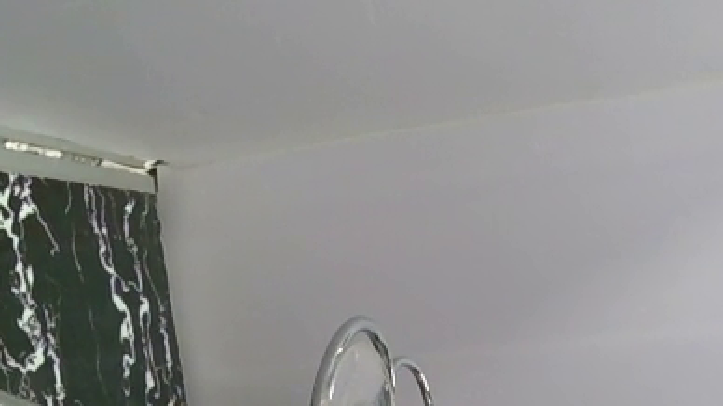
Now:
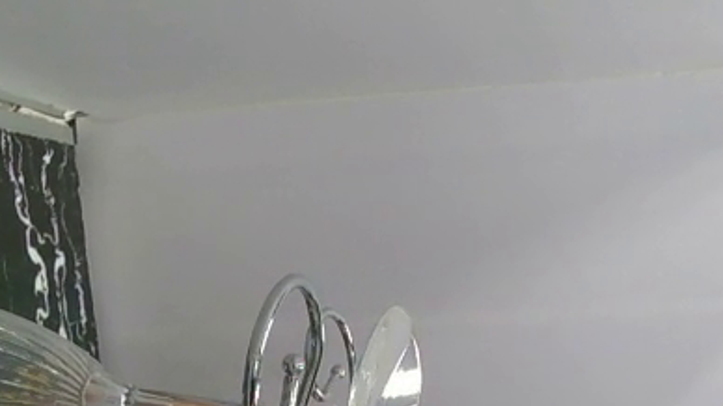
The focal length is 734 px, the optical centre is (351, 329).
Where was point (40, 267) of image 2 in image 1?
[125, 314]
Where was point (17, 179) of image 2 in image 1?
[101, 230]
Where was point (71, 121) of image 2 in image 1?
[152, 171]
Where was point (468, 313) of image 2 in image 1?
[557, 340]
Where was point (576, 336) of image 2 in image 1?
[676, 359]
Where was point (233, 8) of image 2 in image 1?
[297, 48]
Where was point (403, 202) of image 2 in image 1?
[482, 228]
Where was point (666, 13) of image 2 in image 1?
out of view
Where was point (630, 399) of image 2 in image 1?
out of view
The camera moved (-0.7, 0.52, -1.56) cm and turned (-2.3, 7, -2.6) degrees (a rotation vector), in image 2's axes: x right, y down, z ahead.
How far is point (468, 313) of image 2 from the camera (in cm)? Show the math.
Same point in image 1: (557, 340)
Lens distortion: small
Corrected for the turn = (557, 340) rotated by (2.3, -7, 2.6) degrees = (463, 318)
Disparity in x = 463 - 468 = -5 px, too small to triangulate
Estimated depth ~ 79.4 cm
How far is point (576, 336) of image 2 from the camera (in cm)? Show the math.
Same point in image 1: (676, 359)
Lens distortion: small
Corrected for the turn = (676, 359) rotated by (2.3, -7, 2.6) degrees = (573, 341)
Disparity in y = 341 - 336 = 5 px, too small to triangulate
Estimated depth ~ 78.0 cm
